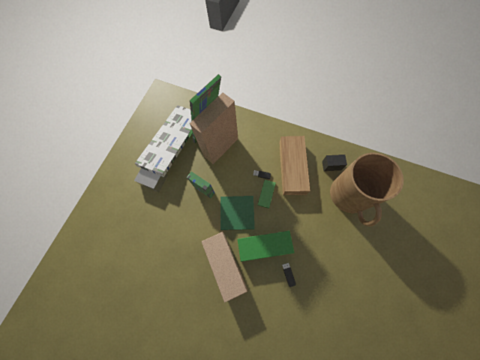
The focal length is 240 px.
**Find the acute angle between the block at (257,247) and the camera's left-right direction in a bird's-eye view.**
roughly 9°

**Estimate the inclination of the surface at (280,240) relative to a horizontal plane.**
roughly 0°

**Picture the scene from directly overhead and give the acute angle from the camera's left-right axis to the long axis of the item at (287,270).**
roughly 74°

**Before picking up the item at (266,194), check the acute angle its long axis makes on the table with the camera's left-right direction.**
roughly 73°

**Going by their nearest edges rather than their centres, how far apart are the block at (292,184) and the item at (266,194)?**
roughly 1.5 centimetres

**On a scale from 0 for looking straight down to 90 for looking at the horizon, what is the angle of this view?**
roughly 19°

